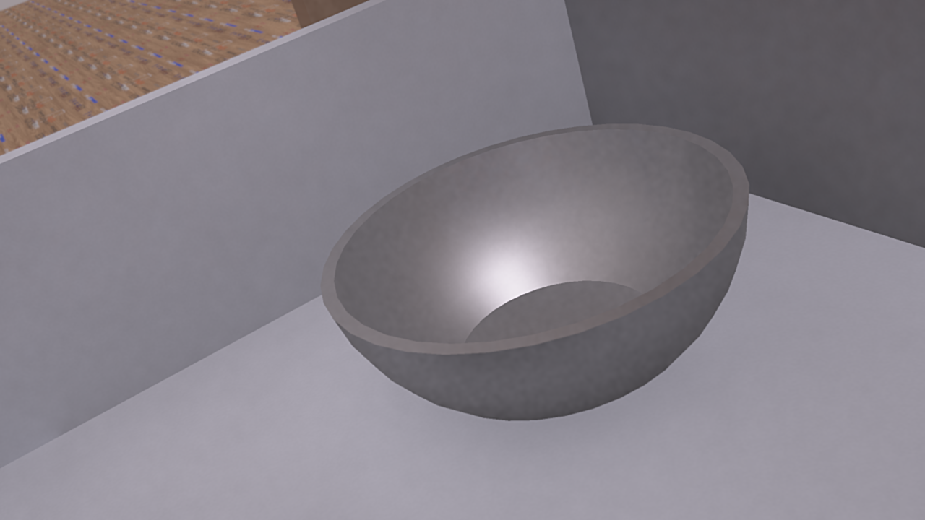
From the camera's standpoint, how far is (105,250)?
22.2 cm

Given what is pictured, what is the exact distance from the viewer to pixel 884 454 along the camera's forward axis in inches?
5.91

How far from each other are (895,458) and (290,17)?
178.7 cm

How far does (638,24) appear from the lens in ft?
0.80

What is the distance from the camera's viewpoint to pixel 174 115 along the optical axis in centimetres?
22.1

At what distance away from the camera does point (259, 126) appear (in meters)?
0.23

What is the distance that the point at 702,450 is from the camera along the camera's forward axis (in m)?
0.16

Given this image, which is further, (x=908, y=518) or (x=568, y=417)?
(x=568, y=417)

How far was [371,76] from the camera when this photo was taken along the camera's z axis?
24.4 centimetres

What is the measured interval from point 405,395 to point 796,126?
11.4cm

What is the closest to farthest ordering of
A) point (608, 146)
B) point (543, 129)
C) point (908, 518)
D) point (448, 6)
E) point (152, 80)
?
point (908, 518)
point (608, 146)
point (448, 6)
point (543, 129)
point (152, 80)

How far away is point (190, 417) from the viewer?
22.1 cm

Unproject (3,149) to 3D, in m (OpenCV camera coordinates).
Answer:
(-0.797, -0.191, 1.515)

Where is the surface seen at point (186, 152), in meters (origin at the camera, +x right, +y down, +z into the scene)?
(-0.071, -0.028, 0.225)

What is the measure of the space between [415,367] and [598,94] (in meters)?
0.15

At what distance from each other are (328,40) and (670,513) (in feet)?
0.49

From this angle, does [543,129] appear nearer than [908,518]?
No
